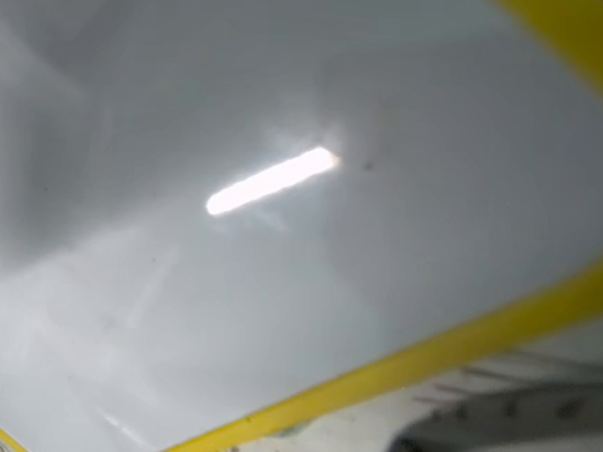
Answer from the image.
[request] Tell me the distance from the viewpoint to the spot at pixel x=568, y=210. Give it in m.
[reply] Approximately 0.070m.
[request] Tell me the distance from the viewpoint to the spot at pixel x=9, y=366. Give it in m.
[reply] Approximately 0.140m.
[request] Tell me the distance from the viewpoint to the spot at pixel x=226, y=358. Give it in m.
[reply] Approximately 0.105m.
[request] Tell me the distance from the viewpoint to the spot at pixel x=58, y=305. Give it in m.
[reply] Approximately 0.112m.
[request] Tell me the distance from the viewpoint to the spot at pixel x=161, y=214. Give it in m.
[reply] Approximately 0.085m.
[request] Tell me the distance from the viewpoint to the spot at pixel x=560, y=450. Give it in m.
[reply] Approximately 0.095m.
